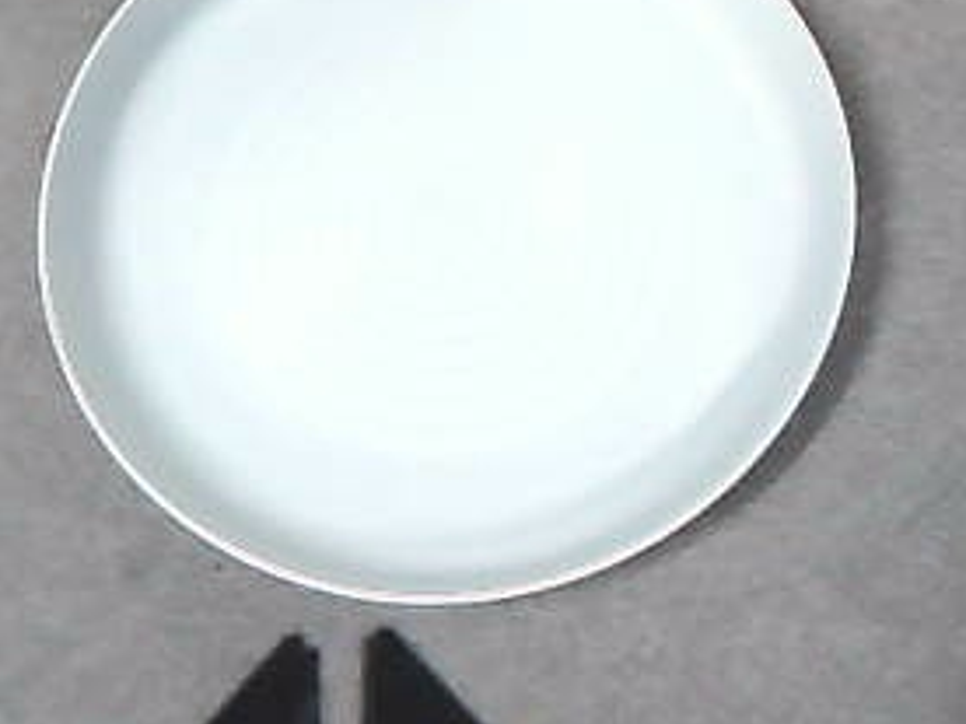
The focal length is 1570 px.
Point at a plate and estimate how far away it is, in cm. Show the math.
Location: (449, 190)
Endpoints: (40, 222), (852, 222)
Apparent size = 852 − 40 = 812 px
Actual size ≈ 18.5 cm
Distance from the camera = focal length × actual size ÷ apparent size = 1570 × 18.5 ÷ 812 = 35.8 cm
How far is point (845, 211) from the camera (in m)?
0.345
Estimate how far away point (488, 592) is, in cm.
33.0
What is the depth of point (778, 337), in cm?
34.4
